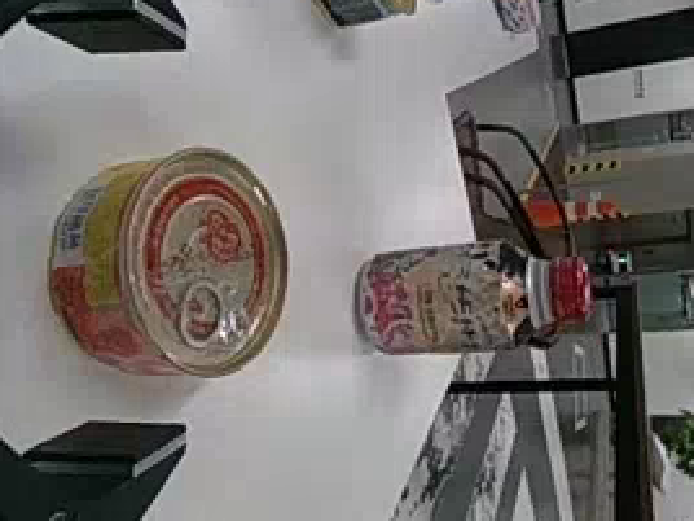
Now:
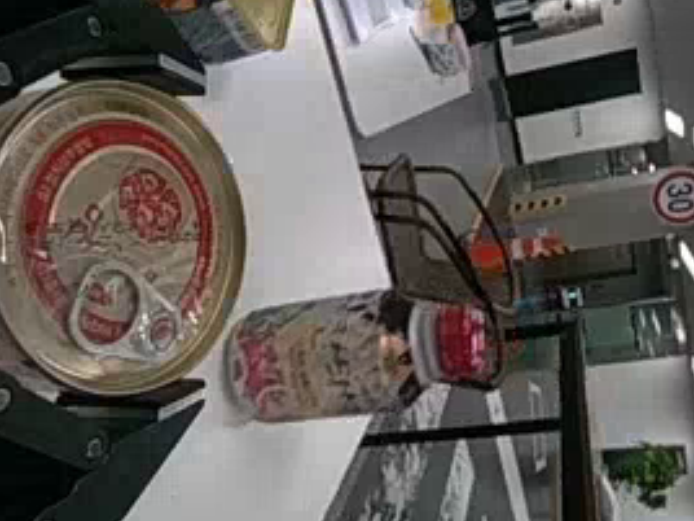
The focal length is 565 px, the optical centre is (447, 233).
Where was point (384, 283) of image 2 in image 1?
[470, 238]
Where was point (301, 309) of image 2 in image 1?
[425, 255]
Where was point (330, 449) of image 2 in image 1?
[433, 383]
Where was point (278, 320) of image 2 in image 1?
[404, 263]
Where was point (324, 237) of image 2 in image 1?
[426, 190]
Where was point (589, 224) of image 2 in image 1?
[645, 189]
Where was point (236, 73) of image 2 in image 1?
[362, 34]
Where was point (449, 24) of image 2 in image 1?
out of view
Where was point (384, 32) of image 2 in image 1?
out of view
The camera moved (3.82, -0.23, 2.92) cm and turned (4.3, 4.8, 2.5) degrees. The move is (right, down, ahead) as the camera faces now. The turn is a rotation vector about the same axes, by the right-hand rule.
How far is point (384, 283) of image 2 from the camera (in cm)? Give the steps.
Match in image 1: (470, 238)
Lens distortion: small
With the camera's turn undone = (470, 238) rotated by (-4.3, -4.8, -2.5) degrees = (424, 281)
Shift in x = 424 - 384 = 40 px
Pixels from centre = 424 - 447 = -23 px
Depth = (focal length * move right - pixels from centre * move ahead) / shift = (565 * 3.82 - (-23) * 2.92) / 40 = (2158.3 - (-67.16)) / 40 = 2225.46 / 40 = 55.6 cm
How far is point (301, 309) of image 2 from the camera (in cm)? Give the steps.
Match in image 1: (425, 255)
Lens distortion: small
With the camera's turn undone = (425, 255) rotated by (-4.3, -4.8, -2.5) degrees = (379, 300)
Shift in x = 379 - 301 = 78 px
Pixels from centre = 379 - 447 = -68 px
Depth = (focal length * move right - pixels from centre * move ahead) / shift = (565 * 3.82 - (-68) * 2.92) / 78 = (2158.3 - (-198.56)) / 78 = 2356.86 / 78 = 30.2 cm
